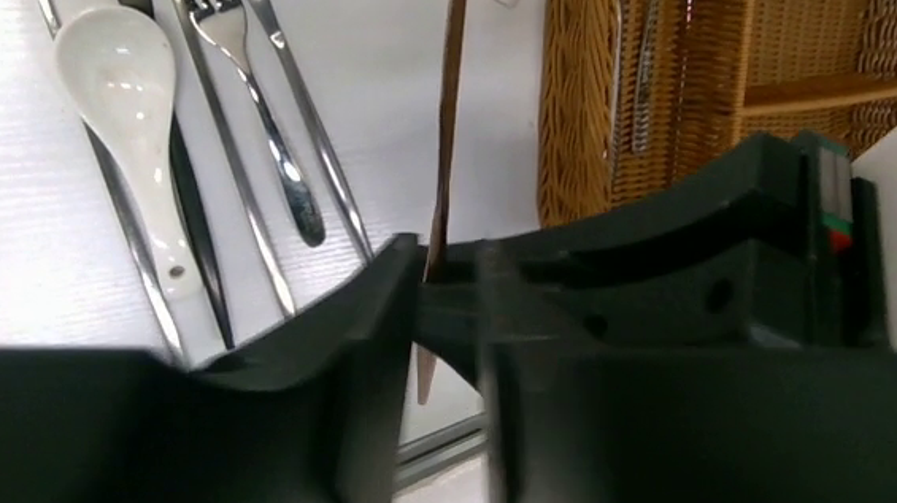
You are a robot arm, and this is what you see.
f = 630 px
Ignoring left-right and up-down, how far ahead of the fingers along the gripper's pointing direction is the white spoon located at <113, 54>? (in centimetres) Roughly 10.8 cm.
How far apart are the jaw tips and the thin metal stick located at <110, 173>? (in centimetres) About 18.8 cm.
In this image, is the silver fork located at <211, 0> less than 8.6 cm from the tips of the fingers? Nope
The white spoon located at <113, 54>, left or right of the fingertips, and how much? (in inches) 5.3 in left to line up with the white spoon located at <113, 54>.
